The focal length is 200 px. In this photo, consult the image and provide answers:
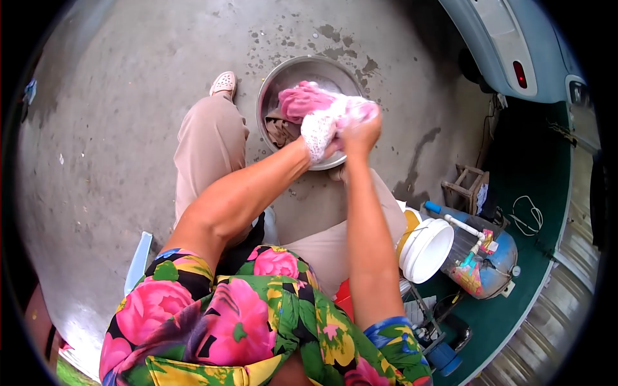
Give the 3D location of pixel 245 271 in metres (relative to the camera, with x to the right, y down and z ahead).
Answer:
(-0.099, 0.120, 0.311)

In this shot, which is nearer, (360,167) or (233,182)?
(233,182)

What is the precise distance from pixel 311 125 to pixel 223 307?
0.280m

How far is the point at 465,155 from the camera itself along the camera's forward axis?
114.1 cm

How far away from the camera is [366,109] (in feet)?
0.958

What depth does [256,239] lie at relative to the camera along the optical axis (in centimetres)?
39.1

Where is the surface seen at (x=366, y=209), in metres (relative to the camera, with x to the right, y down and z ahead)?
(0.100, 0.014, 0.309)

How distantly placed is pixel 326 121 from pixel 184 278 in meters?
0.289

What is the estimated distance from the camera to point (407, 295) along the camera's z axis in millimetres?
1156

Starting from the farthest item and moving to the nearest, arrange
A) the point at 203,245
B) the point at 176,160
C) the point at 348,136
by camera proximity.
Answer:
the point at 348,136, the point at 176,160, the point at 203,245

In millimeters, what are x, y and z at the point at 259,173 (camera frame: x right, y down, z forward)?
(-64, -40, 276)

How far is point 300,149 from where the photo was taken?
0.983ft

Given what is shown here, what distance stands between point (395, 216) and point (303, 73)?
569mm

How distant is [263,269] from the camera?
324 mm

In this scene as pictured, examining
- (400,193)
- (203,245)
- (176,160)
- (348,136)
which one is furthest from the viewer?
(400,193)

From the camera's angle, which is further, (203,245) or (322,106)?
(322,106)

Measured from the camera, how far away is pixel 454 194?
1.130m

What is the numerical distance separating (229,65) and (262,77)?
0.126 m

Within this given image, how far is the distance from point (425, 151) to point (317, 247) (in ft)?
3.017

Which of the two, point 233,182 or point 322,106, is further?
point 322,106

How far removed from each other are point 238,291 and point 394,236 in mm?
367

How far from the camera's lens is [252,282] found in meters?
0.227

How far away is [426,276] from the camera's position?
736 millimetres
